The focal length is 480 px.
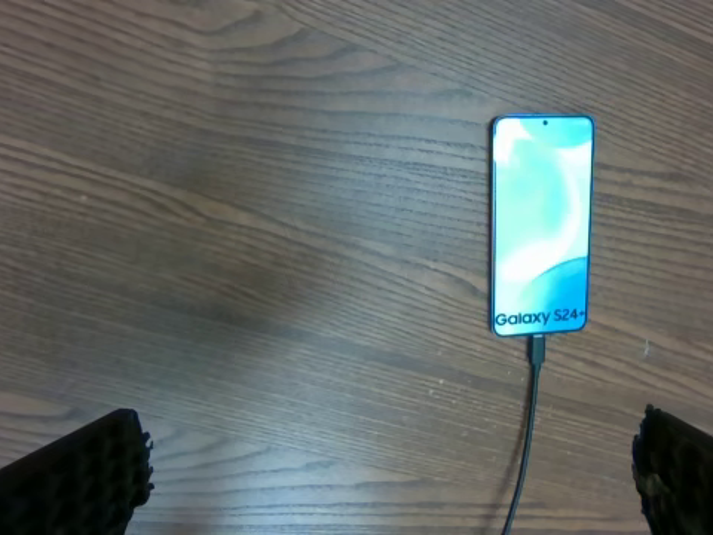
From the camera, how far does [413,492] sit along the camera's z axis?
37.3 centimetres

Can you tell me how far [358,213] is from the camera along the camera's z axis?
0.332 metres

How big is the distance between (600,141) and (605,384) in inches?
7.45

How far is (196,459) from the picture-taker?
1.145 feet

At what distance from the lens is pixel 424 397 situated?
360 millimetres

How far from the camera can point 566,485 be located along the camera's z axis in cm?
38.8

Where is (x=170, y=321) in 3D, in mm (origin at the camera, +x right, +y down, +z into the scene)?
(-125, 37, 330)

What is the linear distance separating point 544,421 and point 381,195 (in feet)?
0.725

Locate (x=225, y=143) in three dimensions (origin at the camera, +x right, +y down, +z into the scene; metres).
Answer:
(-0.084, -0.080, 0.315)

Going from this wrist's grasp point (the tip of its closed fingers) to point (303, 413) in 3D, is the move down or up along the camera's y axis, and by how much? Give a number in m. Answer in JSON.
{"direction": "down", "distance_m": 0.072}

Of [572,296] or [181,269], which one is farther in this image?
[572,296]

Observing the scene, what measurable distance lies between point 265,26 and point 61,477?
296mm

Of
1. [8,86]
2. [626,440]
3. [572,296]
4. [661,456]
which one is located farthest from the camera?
[626,440]

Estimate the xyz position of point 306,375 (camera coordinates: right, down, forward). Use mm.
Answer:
(-35, 77, 347)

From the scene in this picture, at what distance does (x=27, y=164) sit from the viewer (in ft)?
0.999

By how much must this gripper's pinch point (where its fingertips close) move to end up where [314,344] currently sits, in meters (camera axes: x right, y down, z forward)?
(-0.033, 0.020, 0.249)

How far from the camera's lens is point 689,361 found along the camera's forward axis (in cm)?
38.2

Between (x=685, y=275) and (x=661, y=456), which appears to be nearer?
(x=661, y=456)

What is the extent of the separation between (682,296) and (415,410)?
0.763 ft

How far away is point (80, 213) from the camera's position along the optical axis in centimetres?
31.3

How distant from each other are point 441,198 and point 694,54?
218mm

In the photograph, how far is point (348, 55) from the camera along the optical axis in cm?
31.5

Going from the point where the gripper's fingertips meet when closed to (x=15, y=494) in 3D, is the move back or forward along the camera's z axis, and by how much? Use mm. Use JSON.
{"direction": "back", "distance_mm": 27}

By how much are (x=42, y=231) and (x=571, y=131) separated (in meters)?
0.356

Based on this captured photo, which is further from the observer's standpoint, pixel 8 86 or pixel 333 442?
pixel 333 442

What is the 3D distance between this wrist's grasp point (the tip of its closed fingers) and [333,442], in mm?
281

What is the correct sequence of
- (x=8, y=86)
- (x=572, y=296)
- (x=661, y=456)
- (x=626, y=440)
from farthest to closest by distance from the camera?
(x=626, y=440) → (x=572, y=296) → (x=8, y=86) → (x=661, y=456)
